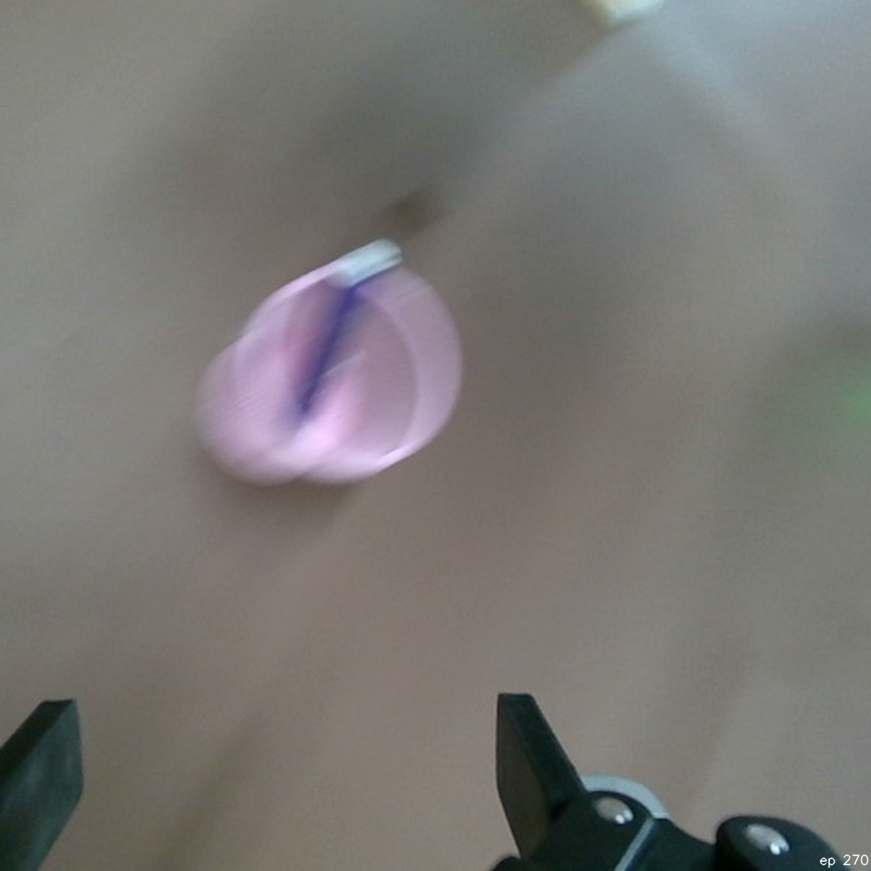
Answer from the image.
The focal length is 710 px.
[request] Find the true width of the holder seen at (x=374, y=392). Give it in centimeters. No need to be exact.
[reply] 12 cm
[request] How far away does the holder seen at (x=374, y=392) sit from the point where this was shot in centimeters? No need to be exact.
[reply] 40 cm
